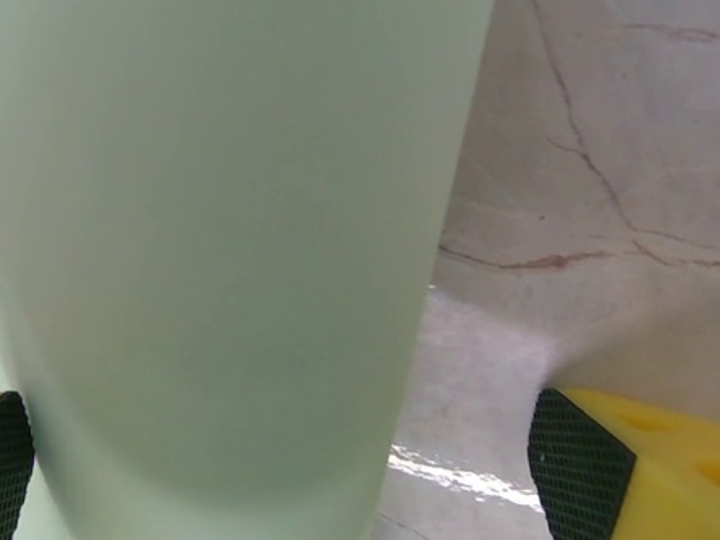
Euclidean distance, fingertips → the paper seen at 212,117? Reply in plain English.
Answer: About 0.047m from the paper seen at 212,117.
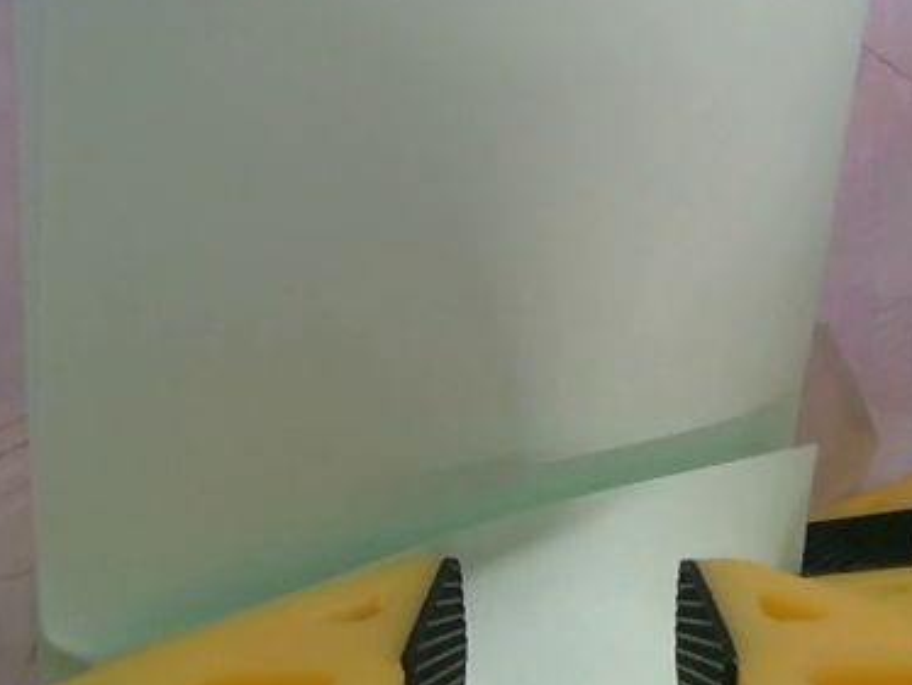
Euclidean distance, fingertips → the paper seen at 430,96? Reply in plain English.
Answer: About 0.050m from the paper seen at 430,96.
